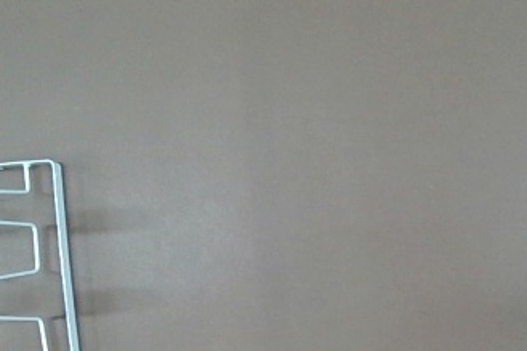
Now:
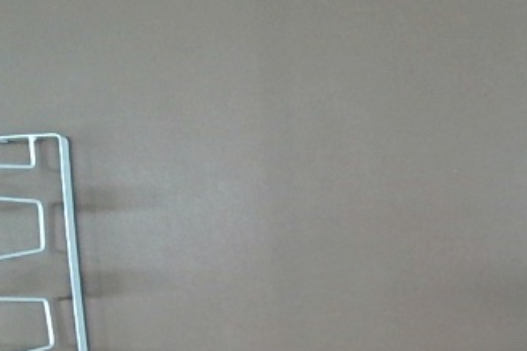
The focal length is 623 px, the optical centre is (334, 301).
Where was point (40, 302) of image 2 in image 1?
[35, 321]
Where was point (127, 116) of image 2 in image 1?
[117, 141]
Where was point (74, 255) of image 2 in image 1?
[67, 275]
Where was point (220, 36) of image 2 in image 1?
[204, 63]
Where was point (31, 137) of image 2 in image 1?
[25, 163]
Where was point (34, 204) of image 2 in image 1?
[29, 227]
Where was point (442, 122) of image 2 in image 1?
[419, 141]
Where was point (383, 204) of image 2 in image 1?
[364, 220]
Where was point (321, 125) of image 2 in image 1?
[302, 146]
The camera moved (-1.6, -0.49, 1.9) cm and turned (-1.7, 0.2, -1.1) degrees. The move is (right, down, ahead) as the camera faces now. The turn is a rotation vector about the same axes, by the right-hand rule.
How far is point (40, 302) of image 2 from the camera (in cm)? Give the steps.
Same point in image 1: (35, 321)
Lens distortion: small
With the camera's turn undone = (35, 321) rotated by (1.7, -0.2, 1.1) degrees = (32, 297)
Shift in x = 32 − 40 = -8 px, too small to triangulate
Depth by eye ≈ 55.6 cm
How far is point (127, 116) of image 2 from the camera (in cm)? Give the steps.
Same point in image 1: (117, 141)
Lens distortion: small
With the camera's turn undone = (117, 141) rotated by (1.7, -0.2, 1.1) degrees = (116, 117)
Shift in x = 116 − 127 = -11 px
Pixels from centre = 116 − 334 = -218 px
Depth = (focal length × move right − pixels from centre × move ahead) ÷ shift = (623 × (-1.6) − (-218) × 1.9) ÷ (-11) = (-996.8 − (-414.2)) ÷ (-11) = -582.6 ÷ (-11) = 53.0 cm
